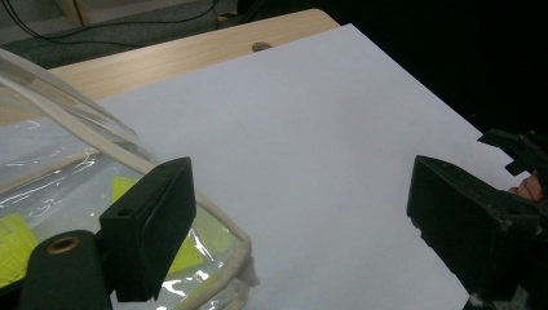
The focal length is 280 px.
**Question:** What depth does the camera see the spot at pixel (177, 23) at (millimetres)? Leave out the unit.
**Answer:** 1536

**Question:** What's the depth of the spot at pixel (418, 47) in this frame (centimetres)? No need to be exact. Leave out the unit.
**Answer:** 72

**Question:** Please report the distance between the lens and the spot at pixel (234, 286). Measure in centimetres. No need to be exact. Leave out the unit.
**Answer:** 29

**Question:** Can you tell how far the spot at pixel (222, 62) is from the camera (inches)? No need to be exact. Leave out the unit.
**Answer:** 19

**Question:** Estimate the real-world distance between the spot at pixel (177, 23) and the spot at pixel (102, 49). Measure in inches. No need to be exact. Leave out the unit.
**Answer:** 17

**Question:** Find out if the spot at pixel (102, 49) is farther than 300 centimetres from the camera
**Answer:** No.

